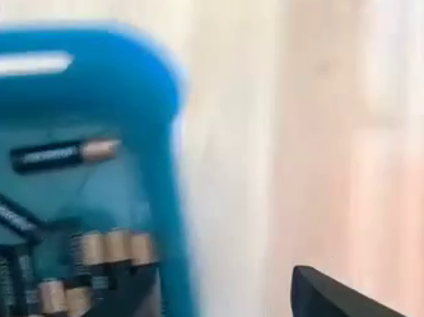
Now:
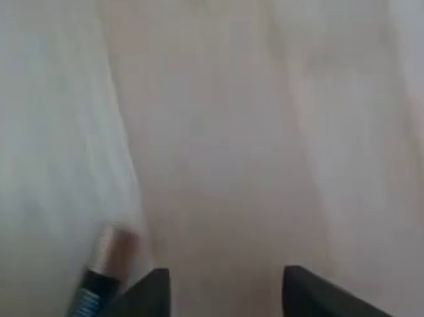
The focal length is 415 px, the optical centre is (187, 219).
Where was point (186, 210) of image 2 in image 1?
[287, 175]
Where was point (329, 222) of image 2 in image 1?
[351, 206]
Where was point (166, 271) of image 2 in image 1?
on the gripper
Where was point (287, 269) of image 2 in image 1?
on the gripper
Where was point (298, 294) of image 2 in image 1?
on the gripper
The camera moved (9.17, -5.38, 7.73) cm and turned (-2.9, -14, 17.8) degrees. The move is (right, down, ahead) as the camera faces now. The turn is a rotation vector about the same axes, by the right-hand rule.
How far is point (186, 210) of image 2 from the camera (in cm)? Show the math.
In image 1: (287, 175)
Lens distortion: small
Without the rotation = (287, 175) rotated by (2.9, 14, -17.8) degrees = (379, 101)
Shift in x = 379 − 186 = 193 px
Pixels from centre = 379 − 187 = 192 px
Depth = (focal length × move right − pixels from centre × move ahead) / shift = (415 × 9.17 − 192 × 7.73) / 193 = (3805.55 − 1484.16) / 193 = 2321.39 / 193 = 12.0 cm
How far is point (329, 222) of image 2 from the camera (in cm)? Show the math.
In image 1: (351, 206)
Lens distortion: small
Without the rotation = (351, 206) rotated by (2.9, 14, -17.8) degrees = (466, 108)
Shift in x = 466 − 329 = 137 px
Pixels from centre = 466 − 187 = 279 px
Depth = (focal length × move right − pixels from centre × move ahead) / shift = (415 × 9.17 − 279 × 7.73) / 137 = (3805.55 − 2156.67) / 137 = 1648.88 / 137 = 12.0 cm
